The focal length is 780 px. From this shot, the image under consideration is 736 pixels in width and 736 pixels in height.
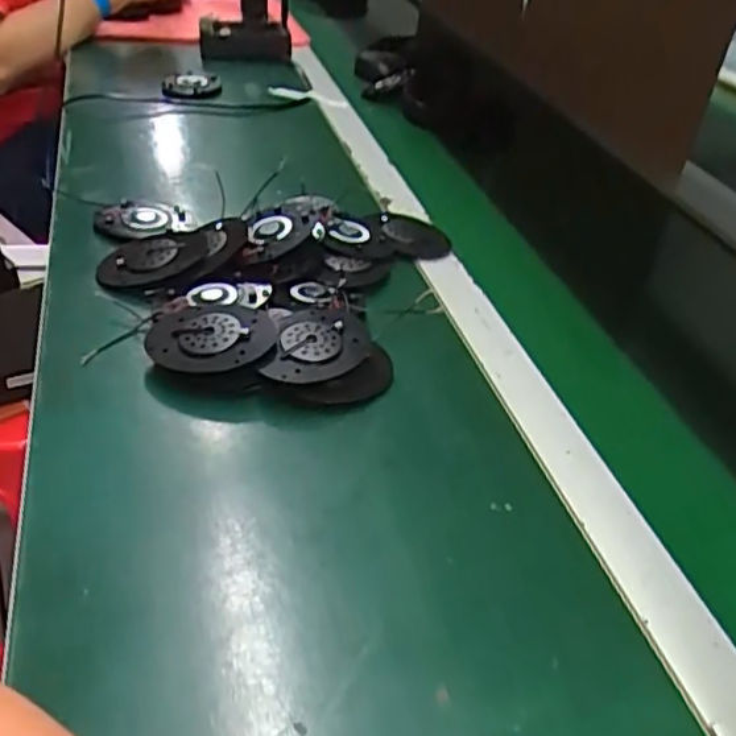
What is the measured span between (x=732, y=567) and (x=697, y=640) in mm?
1054

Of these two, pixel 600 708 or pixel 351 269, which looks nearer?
pixel 600 708

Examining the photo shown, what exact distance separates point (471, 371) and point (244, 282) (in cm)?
18.1

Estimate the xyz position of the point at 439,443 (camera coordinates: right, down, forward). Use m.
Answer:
(0.045, 0.047, 0.486)

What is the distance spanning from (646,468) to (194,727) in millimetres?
1195

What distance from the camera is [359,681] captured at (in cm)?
35.4

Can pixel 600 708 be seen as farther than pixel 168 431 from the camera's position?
No

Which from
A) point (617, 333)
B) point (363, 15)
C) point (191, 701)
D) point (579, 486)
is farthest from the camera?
point (363, 15)

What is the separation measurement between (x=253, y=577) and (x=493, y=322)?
313 mm

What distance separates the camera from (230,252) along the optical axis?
593 mm

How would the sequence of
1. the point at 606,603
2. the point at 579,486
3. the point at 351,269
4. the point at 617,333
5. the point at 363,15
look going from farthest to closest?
the point at 363,15 > the point at 617,333 > the point at 351,269 > the point at 579,486 > the point at 606,603

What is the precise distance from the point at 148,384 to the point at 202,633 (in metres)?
0.20

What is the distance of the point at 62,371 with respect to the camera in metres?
0.50

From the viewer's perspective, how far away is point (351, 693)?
34.9cm

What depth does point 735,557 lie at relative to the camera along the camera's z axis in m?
1.31

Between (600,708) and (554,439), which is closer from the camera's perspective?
(600,708)

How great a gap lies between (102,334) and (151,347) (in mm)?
49

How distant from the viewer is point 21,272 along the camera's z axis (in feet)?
2.51

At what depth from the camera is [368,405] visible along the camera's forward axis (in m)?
0.51

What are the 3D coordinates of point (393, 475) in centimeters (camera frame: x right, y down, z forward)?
(1.5, 6.3, 45.9)

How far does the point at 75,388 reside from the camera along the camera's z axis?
495mm

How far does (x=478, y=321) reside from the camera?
0.61 metres

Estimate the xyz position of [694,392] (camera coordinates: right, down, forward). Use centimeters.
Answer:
(52.7, 3.9, 125.7)
